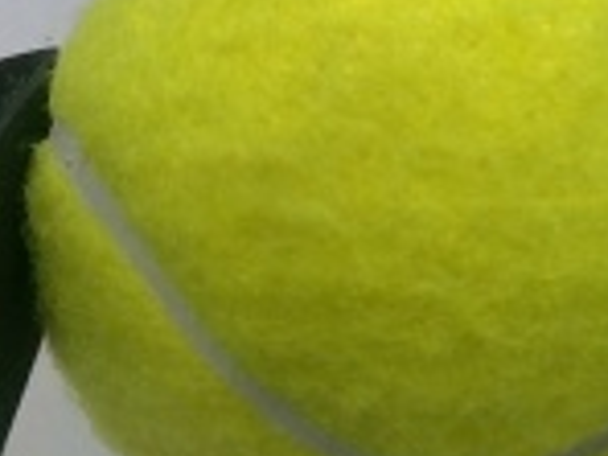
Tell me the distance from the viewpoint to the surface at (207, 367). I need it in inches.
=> 3.1in.
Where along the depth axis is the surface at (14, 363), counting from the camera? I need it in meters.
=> 0.092m.
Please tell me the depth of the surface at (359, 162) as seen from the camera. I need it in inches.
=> 2.8in.
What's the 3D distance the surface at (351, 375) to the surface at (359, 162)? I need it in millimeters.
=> 18mm.
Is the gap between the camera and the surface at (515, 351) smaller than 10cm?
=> Yes.
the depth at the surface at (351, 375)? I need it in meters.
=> 0.074m.
